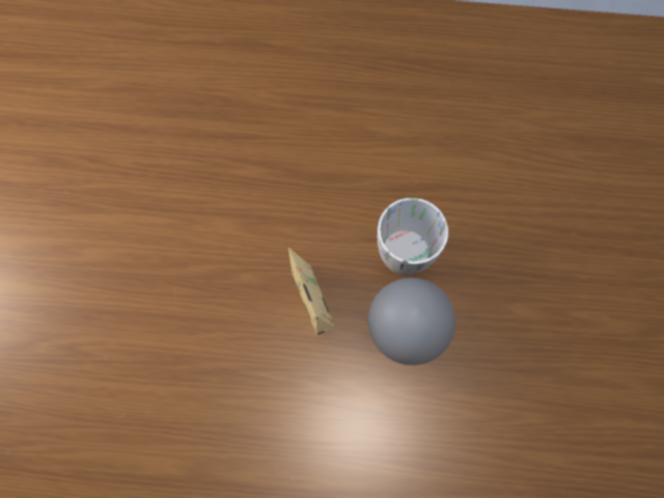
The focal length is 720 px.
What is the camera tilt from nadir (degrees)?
Around 19°
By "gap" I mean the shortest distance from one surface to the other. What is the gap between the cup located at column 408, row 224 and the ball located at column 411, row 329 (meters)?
Around 0.007m
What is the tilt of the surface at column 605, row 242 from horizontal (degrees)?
Around 0°
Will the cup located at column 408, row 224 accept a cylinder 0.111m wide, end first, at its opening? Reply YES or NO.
NO
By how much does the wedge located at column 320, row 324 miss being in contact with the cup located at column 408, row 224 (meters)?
Around 0.057m
